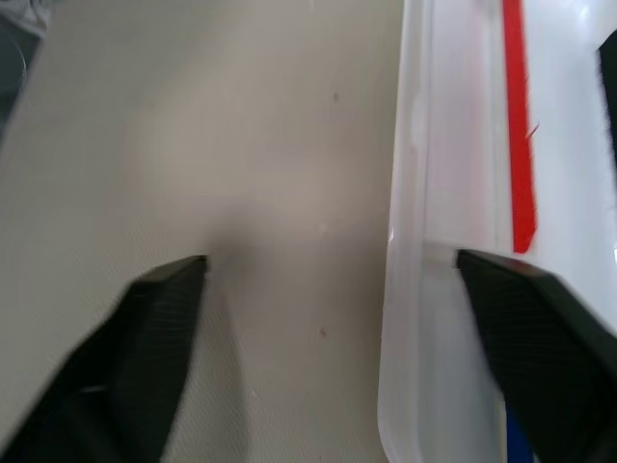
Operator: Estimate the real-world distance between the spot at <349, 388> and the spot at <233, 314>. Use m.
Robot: Approx. 0.035 m.
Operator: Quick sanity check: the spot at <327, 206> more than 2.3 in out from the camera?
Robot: Yes.
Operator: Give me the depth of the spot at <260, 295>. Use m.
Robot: Approx. 0.103 m.
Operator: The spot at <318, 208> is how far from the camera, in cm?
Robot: Approx. 11.3 cm.
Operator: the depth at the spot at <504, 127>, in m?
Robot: Approx. 0.119 m.
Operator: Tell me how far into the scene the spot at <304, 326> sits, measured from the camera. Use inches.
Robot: Approx. 4.0 in.
